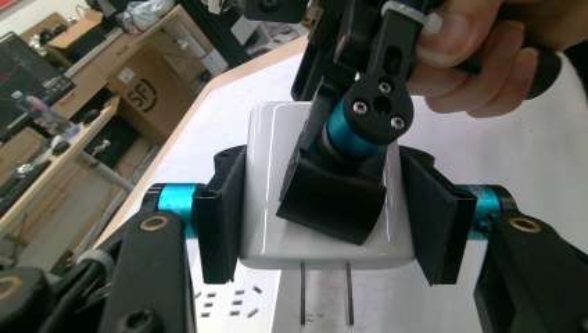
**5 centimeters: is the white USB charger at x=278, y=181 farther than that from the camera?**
Yes.

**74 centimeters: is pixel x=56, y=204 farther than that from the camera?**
Yes.

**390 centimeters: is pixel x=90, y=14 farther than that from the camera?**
No.

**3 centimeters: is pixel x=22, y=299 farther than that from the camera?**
Yes.

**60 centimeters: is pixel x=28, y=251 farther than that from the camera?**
Yes.

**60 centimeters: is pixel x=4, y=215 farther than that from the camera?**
Yes.

